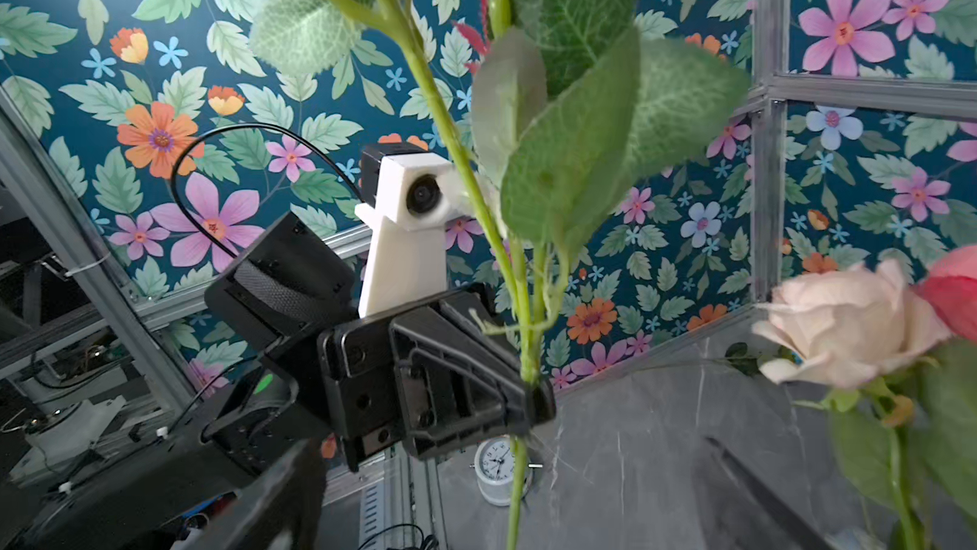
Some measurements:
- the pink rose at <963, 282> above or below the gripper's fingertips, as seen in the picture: above
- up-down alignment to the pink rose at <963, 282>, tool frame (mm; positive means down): 21
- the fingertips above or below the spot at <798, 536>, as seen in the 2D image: above
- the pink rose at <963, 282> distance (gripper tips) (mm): 249
